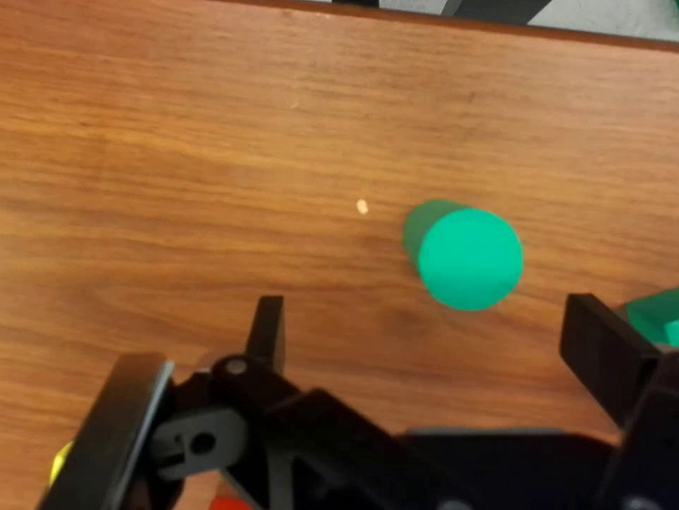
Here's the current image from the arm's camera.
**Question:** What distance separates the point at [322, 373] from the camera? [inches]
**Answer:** ~9 inches

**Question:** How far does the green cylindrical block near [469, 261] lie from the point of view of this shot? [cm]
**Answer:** ~15 centimetres

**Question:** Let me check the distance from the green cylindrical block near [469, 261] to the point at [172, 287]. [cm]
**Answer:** ~13 centimetres

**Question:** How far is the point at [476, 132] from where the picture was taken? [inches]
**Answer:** ~8 inches

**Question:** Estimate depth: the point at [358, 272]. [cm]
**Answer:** ~21 centimetres

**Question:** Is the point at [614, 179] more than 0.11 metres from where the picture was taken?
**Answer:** yep

